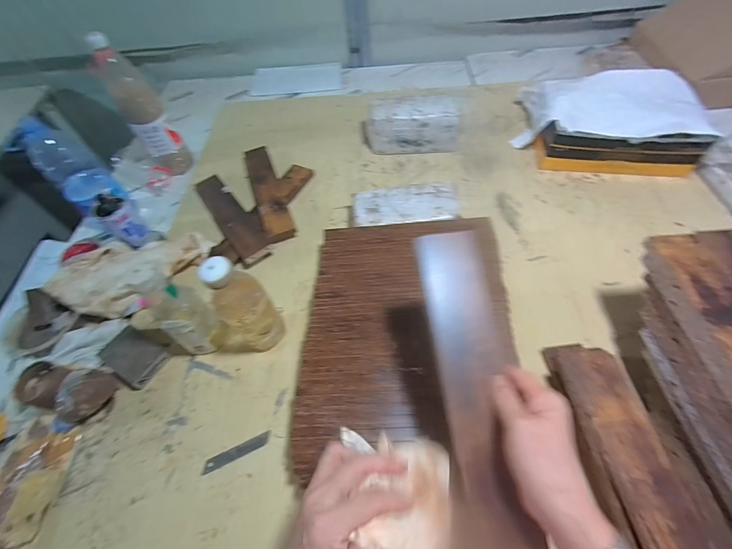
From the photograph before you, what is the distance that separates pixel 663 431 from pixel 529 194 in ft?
1.58

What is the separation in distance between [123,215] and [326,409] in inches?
21.86

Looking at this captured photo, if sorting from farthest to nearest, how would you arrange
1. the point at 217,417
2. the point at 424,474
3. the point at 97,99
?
the point at 97,99, the point at 217,417, the point at 424,474

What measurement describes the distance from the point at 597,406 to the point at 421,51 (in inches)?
44.78

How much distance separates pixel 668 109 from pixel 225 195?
92.7cm

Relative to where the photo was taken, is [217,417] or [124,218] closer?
[217,417]

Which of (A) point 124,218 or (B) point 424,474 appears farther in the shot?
(A) point 124,218

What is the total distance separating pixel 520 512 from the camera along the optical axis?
0.930 feet

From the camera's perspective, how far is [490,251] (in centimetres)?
56.1

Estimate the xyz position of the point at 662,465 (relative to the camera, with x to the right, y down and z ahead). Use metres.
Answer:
(0.333, 0.215, 0.377)

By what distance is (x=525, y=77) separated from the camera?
1.01 m

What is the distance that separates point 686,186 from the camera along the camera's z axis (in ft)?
2.34

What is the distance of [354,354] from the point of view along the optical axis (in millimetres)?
493

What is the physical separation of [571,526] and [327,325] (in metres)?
0.36

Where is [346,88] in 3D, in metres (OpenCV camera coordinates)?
(-0.062, -0.584, 1.057)

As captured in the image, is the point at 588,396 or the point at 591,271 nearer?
the point at 588,396

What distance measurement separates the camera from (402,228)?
0.63m

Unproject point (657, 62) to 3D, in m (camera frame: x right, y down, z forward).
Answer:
(0.815, -0.591, 0.937)

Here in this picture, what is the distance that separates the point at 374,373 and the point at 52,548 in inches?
18.72

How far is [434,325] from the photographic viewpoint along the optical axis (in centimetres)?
35.2

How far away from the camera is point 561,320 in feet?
1.84

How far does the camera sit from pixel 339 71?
1.09m

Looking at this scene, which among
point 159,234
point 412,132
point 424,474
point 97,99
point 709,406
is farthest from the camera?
point 97,99
